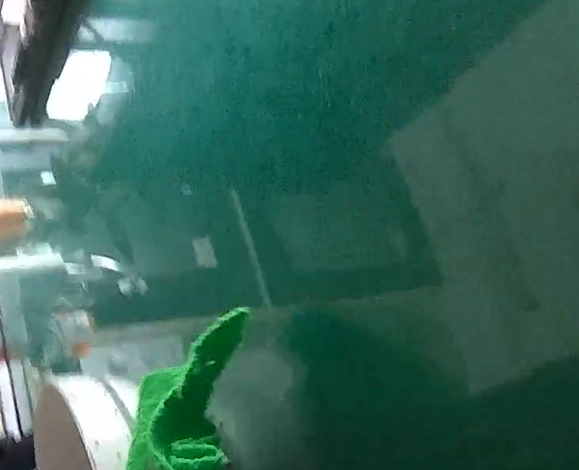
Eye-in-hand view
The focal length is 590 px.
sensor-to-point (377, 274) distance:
15.5 cm
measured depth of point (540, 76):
11.3 cm
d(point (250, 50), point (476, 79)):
9.3 cm
